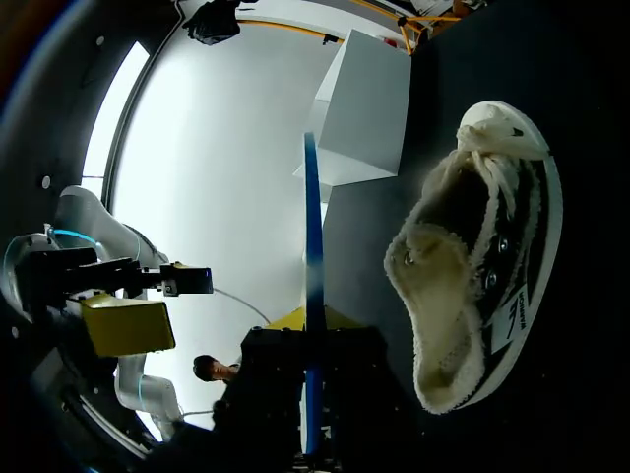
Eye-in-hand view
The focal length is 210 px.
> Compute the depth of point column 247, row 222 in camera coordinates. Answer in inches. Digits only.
58.7
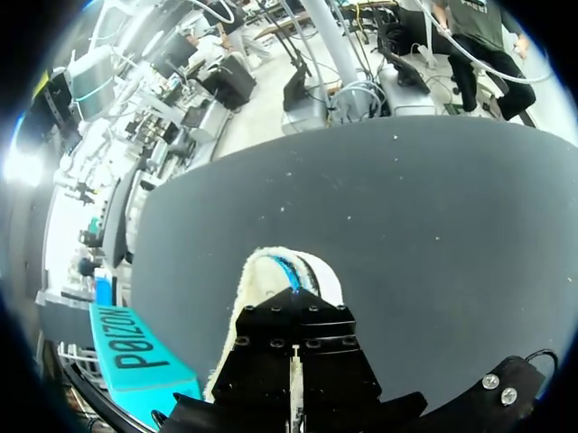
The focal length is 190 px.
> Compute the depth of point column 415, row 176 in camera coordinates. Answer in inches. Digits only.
5.8
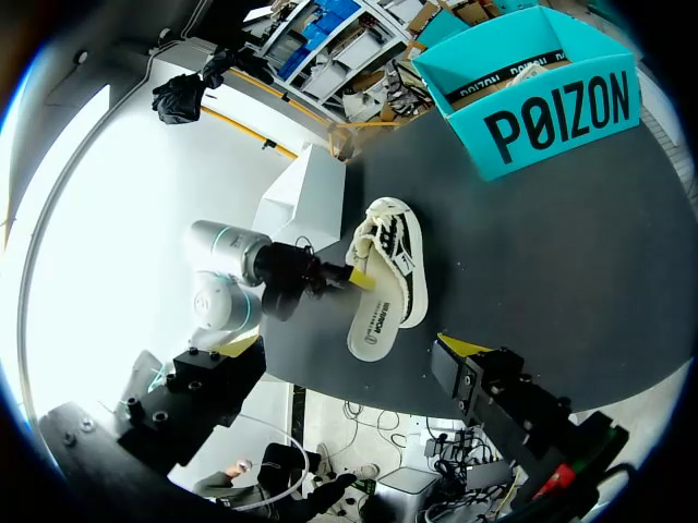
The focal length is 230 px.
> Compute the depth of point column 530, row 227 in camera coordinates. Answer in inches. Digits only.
10.0
